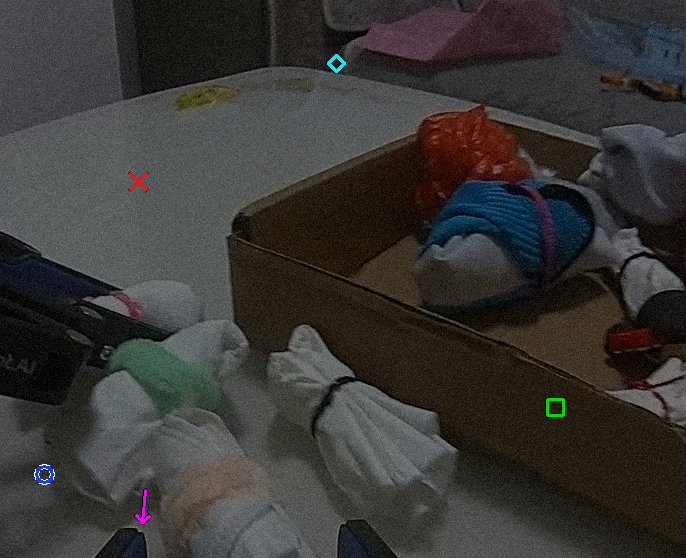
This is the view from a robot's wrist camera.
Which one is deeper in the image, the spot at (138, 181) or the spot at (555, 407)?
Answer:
The spot at (138, 181).
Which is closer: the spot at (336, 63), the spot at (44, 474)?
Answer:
The spot at (44, 474).
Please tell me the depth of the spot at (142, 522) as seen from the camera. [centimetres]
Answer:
16.8 centimeters.
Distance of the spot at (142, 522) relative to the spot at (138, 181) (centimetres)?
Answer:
28.5 centimeters.
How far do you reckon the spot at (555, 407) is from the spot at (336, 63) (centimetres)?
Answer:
139.5 centimeters.
